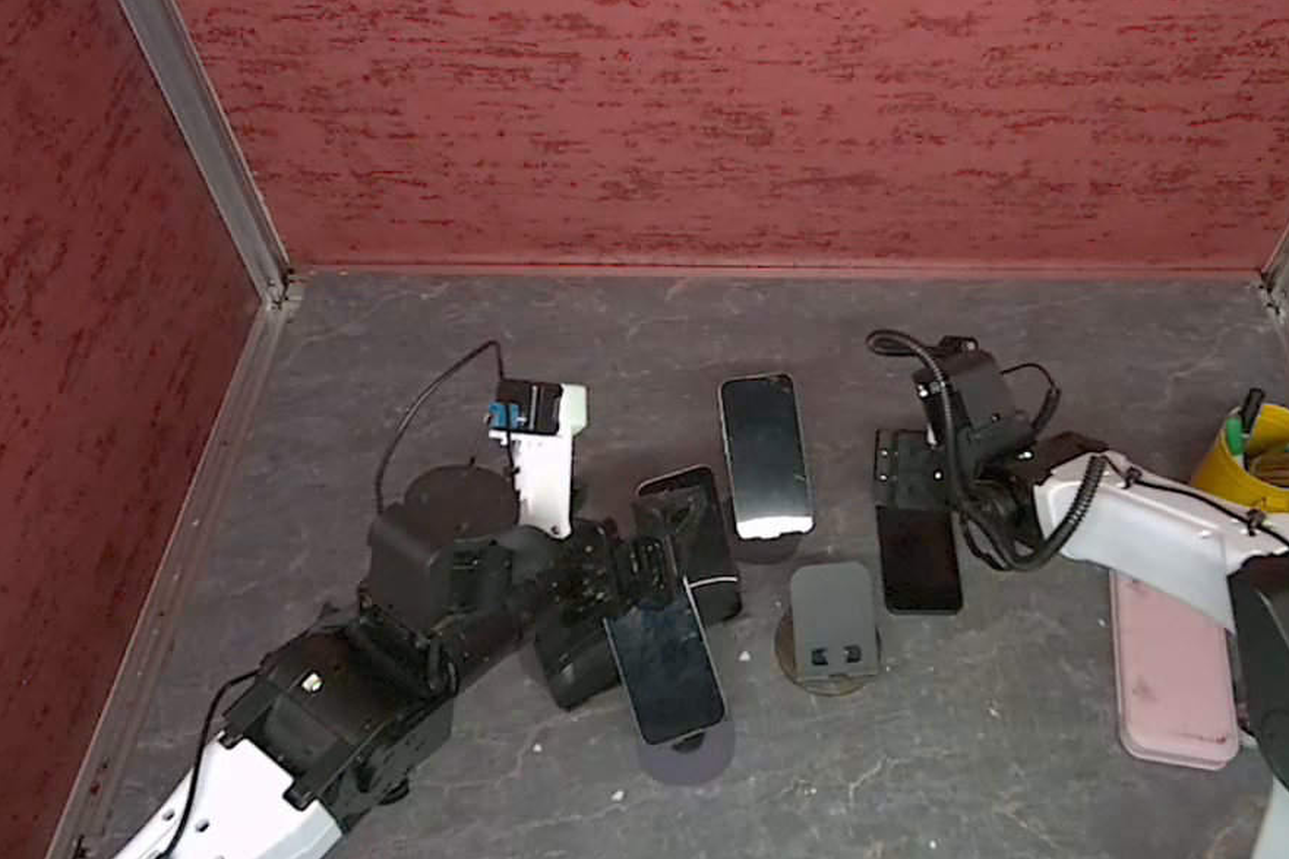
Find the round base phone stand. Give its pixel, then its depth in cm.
(695, 757), 87.9 cm
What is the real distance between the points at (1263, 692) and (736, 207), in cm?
78.9
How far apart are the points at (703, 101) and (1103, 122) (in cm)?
41.9
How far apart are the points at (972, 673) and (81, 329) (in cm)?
83.0
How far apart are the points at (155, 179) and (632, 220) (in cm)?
48.0
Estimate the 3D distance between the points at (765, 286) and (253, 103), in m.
0.577
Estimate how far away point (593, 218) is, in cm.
120.8
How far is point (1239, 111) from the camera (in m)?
1.097
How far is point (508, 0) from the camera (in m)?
0.989
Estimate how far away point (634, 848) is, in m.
0.839
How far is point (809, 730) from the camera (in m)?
0.896
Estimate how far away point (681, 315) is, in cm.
120.2
